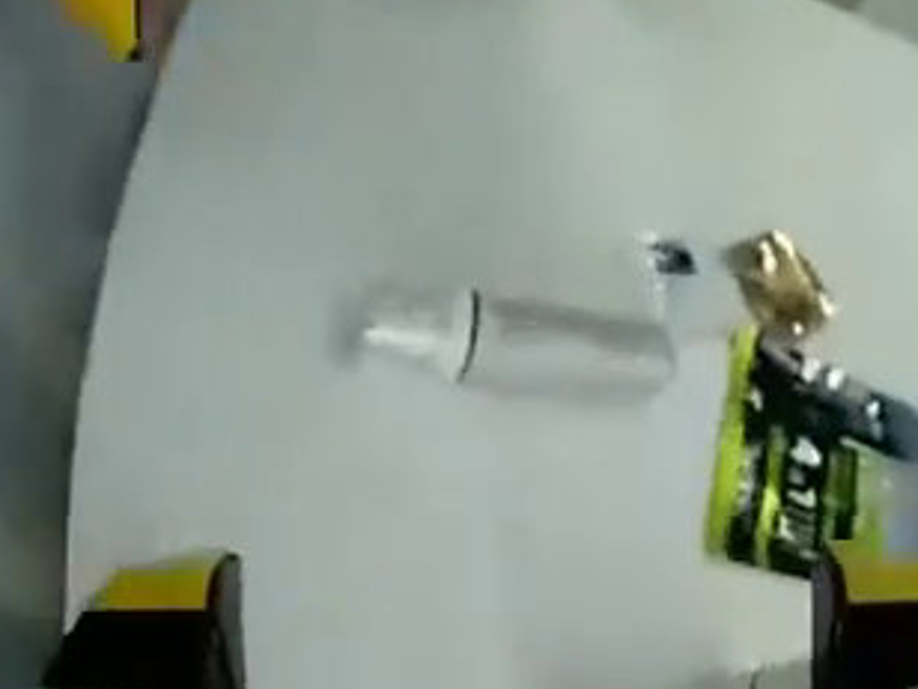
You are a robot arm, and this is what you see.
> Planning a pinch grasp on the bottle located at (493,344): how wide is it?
3.5 cm
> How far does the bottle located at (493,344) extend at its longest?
12.4 cm
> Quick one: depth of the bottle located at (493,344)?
22.7 cm
